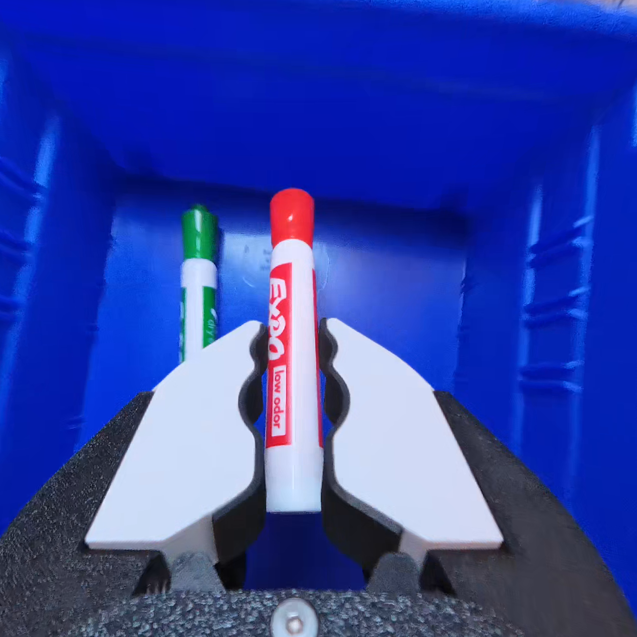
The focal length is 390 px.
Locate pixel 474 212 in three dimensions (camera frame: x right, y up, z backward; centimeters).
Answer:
(7.8, 5.2, -21.0)

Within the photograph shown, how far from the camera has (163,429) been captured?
0.080 meters

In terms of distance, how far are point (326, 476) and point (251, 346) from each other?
4.9 cm

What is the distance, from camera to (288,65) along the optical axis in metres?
0.140

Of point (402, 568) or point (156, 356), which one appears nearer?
point (402, 568)

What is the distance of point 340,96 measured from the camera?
151 millimetres

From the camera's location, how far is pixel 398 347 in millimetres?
202

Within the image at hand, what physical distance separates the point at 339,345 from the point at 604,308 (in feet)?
0.262

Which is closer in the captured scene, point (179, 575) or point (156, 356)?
point (179, 575)

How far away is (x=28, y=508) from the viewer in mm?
63

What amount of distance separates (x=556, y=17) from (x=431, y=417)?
11.5 centimetres

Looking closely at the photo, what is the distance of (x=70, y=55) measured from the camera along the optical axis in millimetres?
142

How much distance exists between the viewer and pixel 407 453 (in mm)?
78

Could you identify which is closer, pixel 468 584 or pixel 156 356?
pixel 468 584

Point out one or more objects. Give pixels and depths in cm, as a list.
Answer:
- capped red marker (292, 338): 12.9 cm
- blue bin (282, 85): 14.8 cm
- green marker (199, 282): 18.5 cm

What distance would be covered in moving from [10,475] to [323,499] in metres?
0.145

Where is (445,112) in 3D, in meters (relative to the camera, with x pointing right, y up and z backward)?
(0.046, 0.074, -0.154)

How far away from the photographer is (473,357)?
18.8 cm
